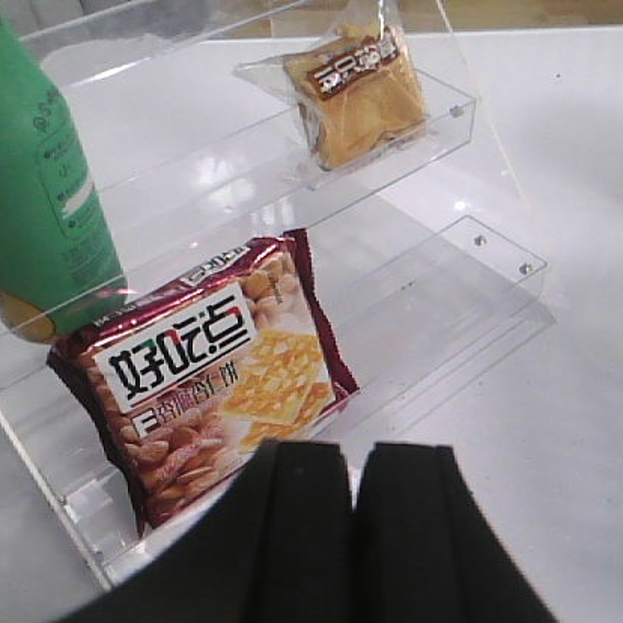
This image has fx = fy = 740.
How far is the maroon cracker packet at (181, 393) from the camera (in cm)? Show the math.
Real size ~ 13.6 cm
Opposite edges: (101, 438), (324, 316)
Size in the image = sqrt((324 - 101)**2 + (438 - 316)**2) = 254 px
Distance = focal length * real size / size in the image = 740 * 13.6 / 254 = 39.6 cm
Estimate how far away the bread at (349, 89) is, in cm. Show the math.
Real size ~ 7.2 cm
Opposite edges: (321, 42), (384, 147)
Size in the image = sqrt((384 - 321)**2 + (147 - 42)**2) = 122 px
Distance = focal length * real size / size in the image = 740 * 7.2 / 122 = 43.7 cm
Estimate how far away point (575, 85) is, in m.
0.752
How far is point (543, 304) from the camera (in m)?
0.535
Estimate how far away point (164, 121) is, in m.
0.735
